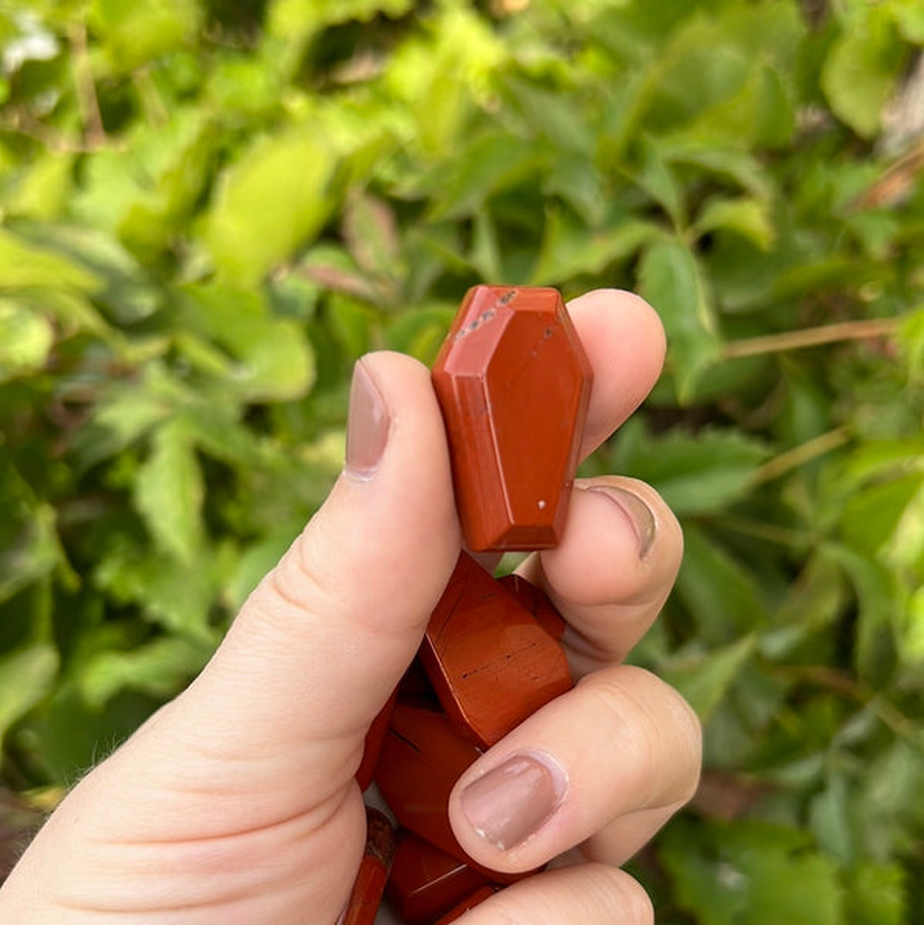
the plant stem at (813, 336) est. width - 0.4 cm
